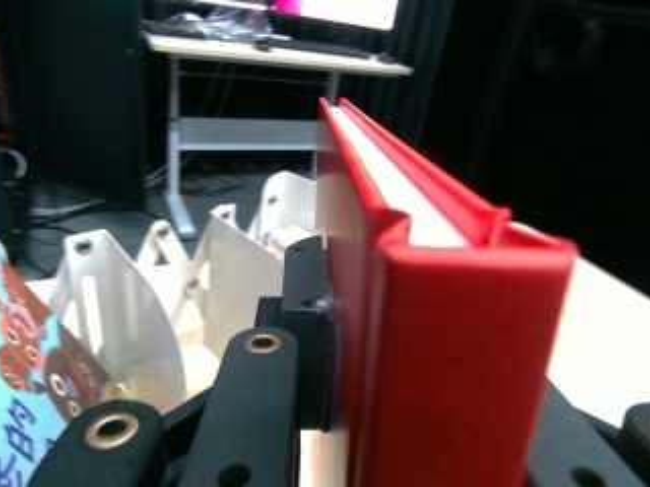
which of the spot at pixel (13, 181) and the red book at (447, 335) does the camera see from farther away Answer: the spot at pixel (13, 181)
Compared with the spot at pixel (163, 210), is the spot at pixel (147, 321) farther from the camera? Answer: no
Does the spot at pixel (504, 61) fall at a range of less than 84 centimetres from the camera? Answer: no
